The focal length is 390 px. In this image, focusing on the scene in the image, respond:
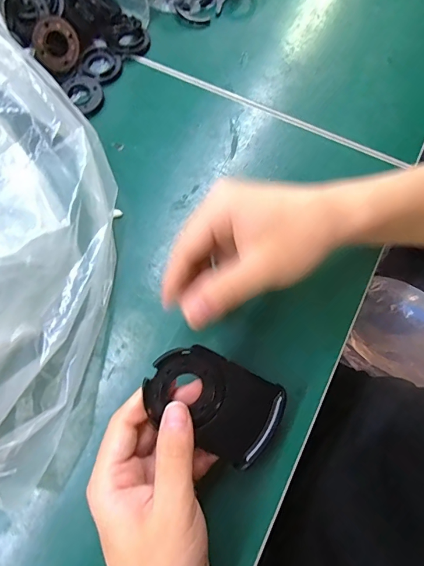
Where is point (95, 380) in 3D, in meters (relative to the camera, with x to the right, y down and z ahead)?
(-0.091, 0.075, 0.301)

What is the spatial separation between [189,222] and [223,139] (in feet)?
0.53

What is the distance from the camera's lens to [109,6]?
391 mm

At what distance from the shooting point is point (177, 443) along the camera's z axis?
21.9cm

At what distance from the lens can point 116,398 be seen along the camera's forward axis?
295 millimetres

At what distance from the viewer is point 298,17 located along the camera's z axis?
41.1 centimetres

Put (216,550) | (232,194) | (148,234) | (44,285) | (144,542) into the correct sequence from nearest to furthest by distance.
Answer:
(144,542) → (232,194) → (216,550) → (44,285) → (148,234)

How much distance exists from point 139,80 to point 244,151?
133 millimetres

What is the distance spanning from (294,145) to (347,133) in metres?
0.05

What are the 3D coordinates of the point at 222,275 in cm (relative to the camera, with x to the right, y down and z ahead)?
(0.6, -0.5, 23.4)

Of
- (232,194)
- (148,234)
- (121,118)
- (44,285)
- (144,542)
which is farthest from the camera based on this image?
(121,118)

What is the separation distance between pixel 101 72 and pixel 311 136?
216 millimetres

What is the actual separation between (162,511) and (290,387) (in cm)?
13.9

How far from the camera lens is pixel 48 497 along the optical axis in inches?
10.85

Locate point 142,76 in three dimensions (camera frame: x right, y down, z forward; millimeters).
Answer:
(-69, -208, 389)

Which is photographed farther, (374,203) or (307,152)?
(307,152)

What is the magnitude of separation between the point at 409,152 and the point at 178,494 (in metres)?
0.34

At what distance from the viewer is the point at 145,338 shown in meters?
0.31

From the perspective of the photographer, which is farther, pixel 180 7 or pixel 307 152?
pixel 180 7

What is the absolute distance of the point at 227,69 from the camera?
393 millimetres

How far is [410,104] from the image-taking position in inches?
15.02

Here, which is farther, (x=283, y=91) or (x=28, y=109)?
(x=283, y=91)

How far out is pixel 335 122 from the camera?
1.221 feet
